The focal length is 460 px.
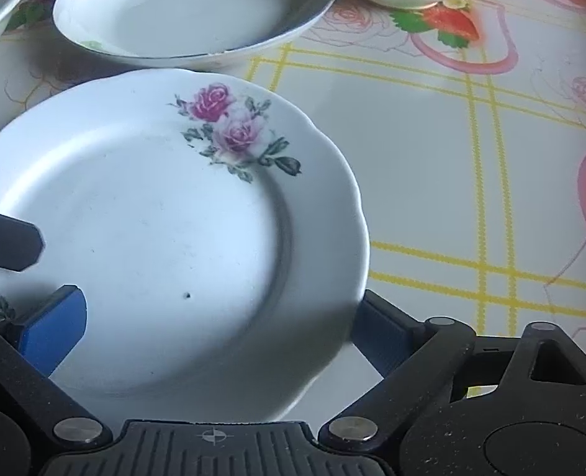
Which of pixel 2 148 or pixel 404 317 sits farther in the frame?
pixel 2 148

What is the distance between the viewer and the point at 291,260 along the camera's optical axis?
16.4 cm

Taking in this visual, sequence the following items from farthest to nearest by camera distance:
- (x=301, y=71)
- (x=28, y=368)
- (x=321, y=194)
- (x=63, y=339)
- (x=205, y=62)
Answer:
1. (x=301, y=71)
2. (x=205, y=62)
3. (x=321, y=194)
4. (x=63, y=339)
5. (x=28, y=368)

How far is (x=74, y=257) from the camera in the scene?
0.16 m

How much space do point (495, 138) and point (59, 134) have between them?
213mm

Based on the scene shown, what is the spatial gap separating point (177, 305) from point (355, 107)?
0.433ft

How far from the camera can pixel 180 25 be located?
253 mm

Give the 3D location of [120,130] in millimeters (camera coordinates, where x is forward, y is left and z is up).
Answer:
(197, 78, 49)

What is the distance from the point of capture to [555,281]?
17.4 cm

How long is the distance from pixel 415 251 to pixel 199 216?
0.282 feet

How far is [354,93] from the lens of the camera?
23.0cm

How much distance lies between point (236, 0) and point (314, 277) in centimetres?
20.3

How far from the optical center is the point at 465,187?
0.20 metres

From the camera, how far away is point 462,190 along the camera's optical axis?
198 millimetres

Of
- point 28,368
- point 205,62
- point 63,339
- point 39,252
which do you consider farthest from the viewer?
point 205,62

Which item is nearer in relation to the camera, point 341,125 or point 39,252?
point 39,252

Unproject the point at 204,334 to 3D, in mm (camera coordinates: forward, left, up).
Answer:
(150, 29, -32)

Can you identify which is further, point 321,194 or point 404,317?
point 321,194

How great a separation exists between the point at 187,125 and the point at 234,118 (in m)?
0.02

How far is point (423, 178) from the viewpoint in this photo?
201 millimetres

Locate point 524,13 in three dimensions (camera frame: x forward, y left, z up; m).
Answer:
(0.293, -0.184, 0.161)

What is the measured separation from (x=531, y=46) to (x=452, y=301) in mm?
205

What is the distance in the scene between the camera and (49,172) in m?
0.18
